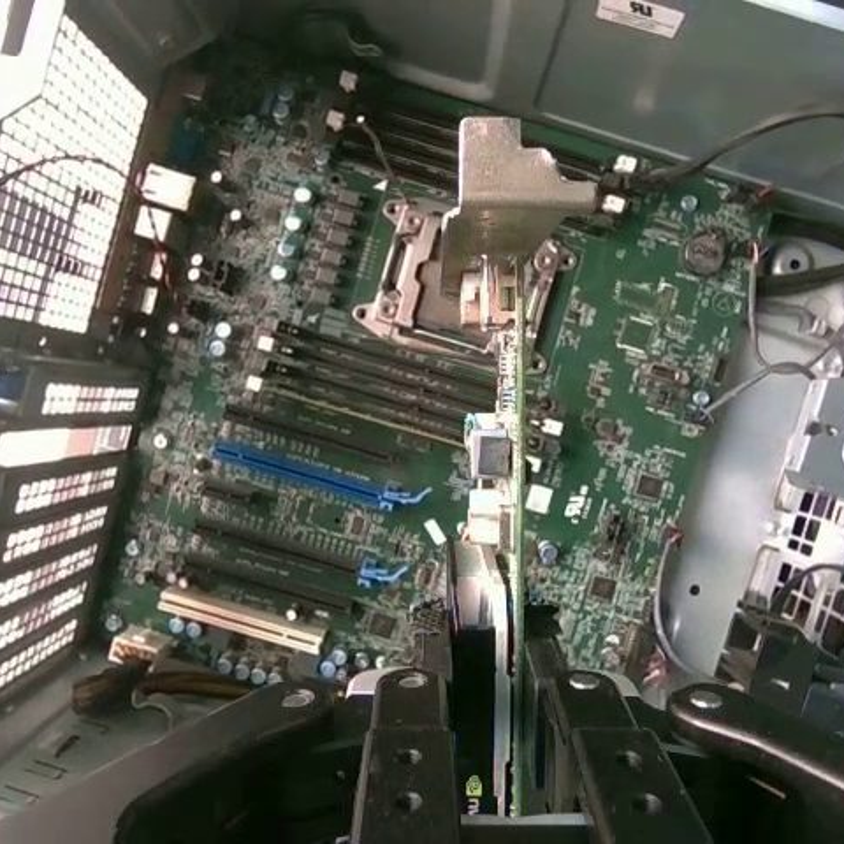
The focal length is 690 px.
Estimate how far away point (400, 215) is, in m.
0.353
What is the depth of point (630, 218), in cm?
35.7
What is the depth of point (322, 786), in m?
0.098
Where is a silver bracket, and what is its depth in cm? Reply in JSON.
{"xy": [514, 194], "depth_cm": 11.8}
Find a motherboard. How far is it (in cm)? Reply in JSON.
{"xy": [327, 391], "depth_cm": 35.6}
